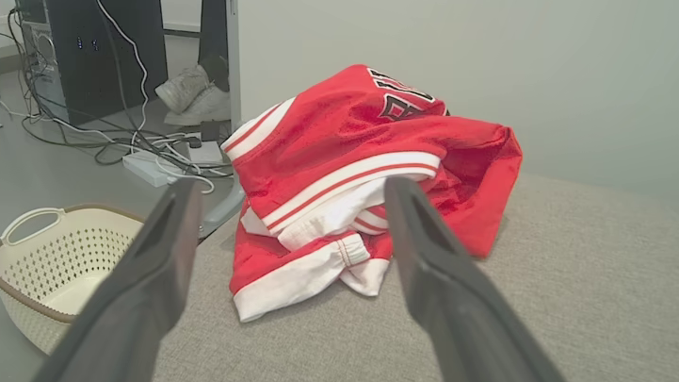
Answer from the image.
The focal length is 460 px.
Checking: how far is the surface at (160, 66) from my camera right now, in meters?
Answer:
1.619
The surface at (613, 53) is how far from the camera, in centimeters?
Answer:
68.5
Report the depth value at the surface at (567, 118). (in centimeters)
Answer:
74.3
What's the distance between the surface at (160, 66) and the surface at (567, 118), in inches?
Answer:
54.3
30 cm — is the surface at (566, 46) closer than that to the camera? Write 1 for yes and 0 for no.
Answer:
0
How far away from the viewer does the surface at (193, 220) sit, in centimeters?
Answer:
9.5
